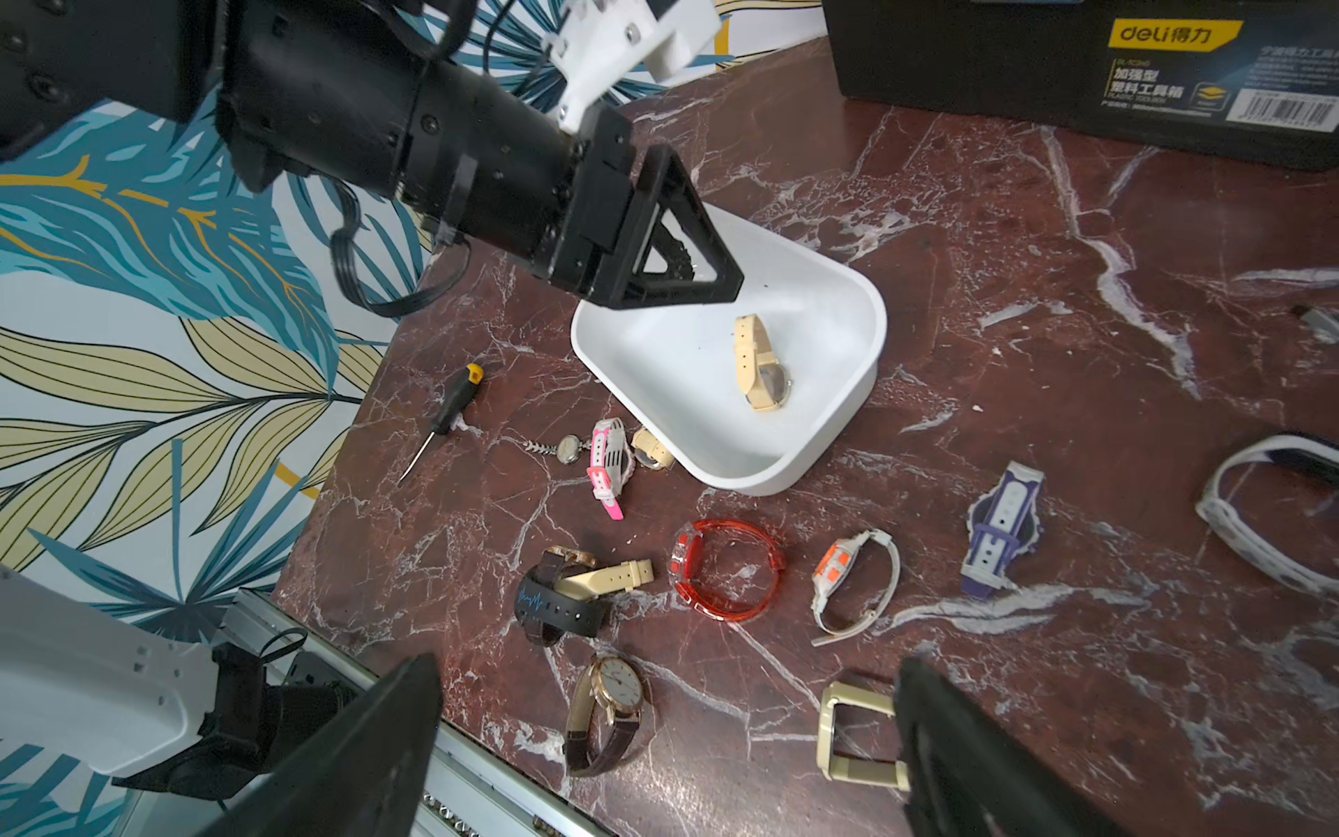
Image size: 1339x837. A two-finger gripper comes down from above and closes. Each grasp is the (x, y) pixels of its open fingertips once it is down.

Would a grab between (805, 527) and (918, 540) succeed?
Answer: No

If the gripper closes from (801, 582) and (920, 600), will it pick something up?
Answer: Yes

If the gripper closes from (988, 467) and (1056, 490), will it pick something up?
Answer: Yes

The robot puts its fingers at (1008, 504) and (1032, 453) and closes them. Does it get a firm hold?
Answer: No

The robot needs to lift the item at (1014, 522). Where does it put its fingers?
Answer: [[958, 512], [1040, 545]]

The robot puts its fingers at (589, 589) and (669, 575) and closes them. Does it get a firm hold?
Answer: Yes

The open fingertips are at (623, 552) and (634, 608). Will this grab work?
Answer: Yes

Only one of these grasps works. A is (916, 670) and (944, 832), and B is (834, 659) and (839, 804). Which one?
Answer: B

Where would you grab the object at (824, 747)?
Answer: [[816, 669], [915, 811]]

